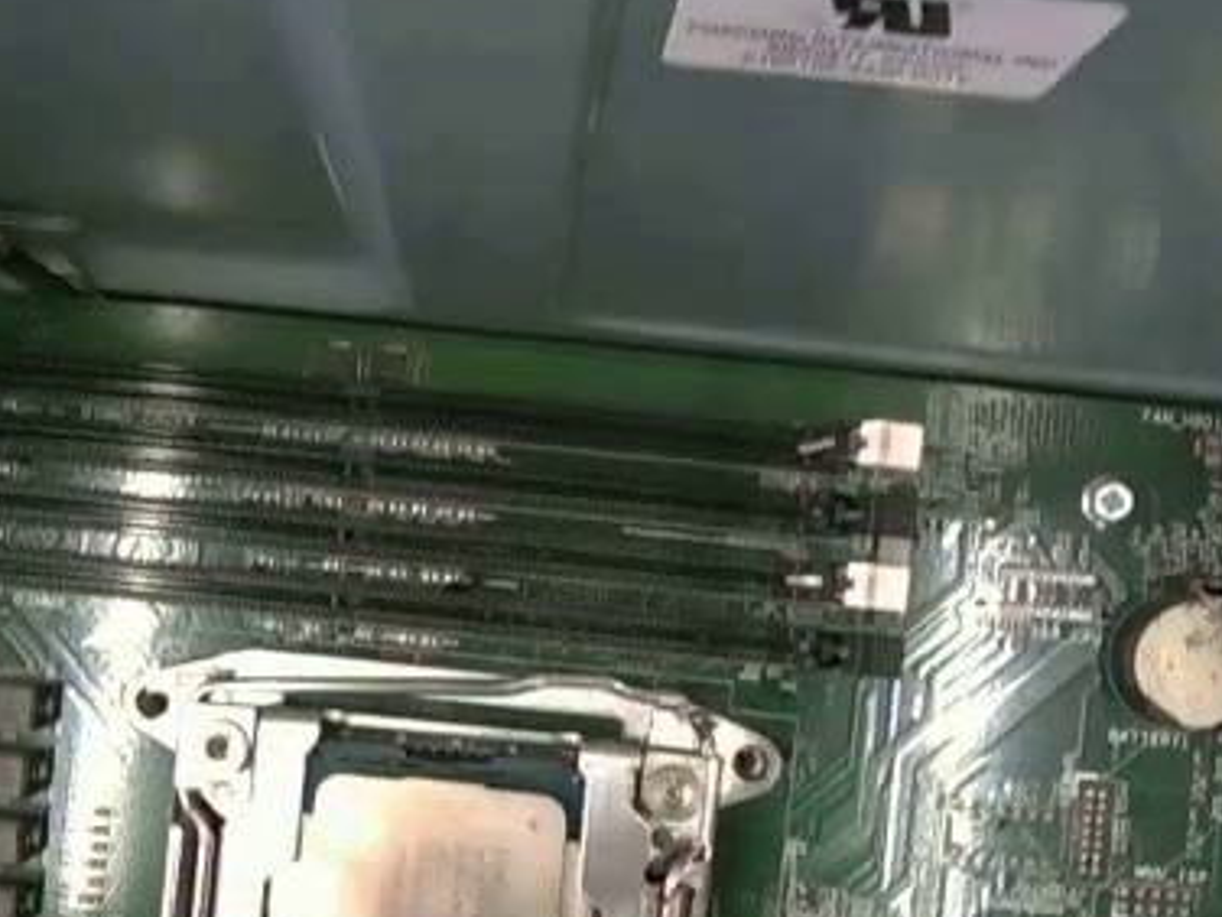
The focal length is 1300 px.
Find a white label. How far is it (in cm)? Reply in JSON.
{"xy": [820, 27], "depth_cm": 9.3}
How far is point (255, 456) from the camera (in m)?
0.201
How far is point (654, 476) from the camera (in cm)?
20.0
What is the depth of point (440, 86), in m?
0.113
